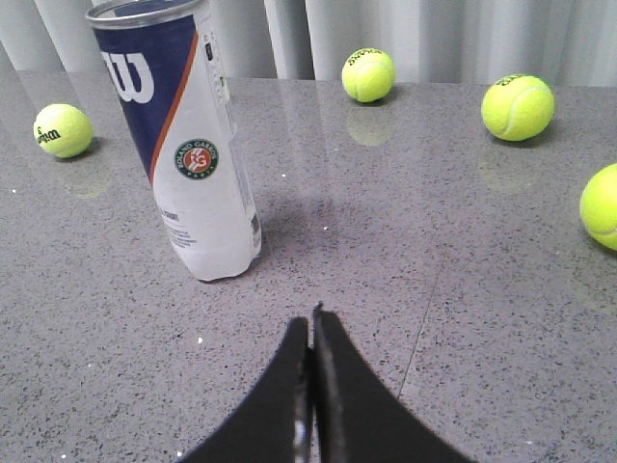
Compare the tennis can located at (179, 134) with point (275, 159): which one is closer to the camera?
The tennis can located at (179, 134)

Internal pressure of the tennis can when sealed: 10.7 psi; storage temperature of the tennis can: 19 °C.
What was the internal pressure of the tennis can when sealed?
10.7 psi

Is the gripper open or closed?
The gripper looks closed, with its dark fingertips together.

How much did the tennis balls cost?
I can't tell the price of the tennis balls from the photo.

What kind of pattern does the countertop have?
It has a fine speckled pattern, like granite.

